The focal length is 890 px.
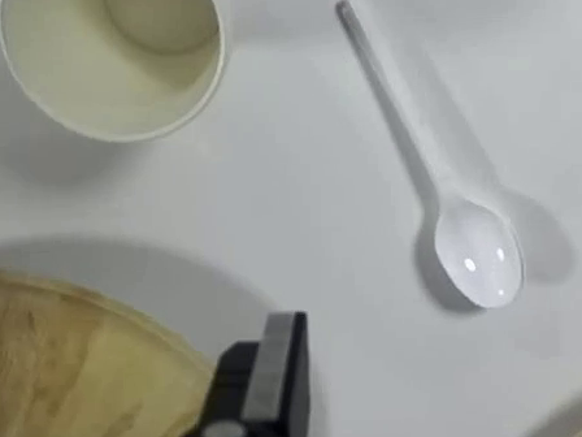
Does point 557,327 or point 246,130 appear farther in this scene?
point 557,327

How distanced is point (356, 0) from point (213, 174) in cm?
10.9

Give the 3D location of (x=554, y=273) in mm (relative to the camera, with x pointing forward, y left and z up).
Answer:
(446, -136, -28)

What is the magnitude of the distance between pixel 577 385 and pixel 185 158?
0.242 metres

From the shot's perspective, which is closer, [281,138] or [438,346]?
[281,138]

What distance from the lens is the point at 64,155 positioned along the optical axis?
442 mm

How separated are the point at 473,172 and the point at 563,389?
0.458ft

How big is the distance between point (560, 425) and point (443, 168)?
17.0 centimetres

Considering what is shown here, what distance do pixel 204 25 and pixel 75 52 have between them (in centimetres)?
6.7

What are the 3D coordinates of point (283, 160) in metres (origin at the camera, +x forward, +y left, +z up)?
(0.433, 0.003, 0.028)

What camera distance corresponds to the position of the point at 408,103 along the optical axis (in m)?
0.416

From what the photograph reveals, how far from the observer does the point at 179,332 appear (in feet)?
1.568

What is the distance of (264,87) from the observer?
0.419 metres

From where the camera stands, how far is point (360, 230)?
44.5cm

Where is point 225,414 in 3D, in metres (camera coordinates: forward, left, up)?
(0.122, 0.009, -0.027)

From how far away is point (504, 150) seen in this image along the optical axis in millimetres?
421

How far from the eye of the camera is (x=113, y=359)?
1.575ft

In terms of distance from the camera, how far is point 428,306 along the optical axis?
460 mm

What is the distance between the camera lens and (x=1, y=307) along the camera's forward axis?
0.471 m

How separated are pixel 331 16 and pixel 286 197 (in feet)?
0.300
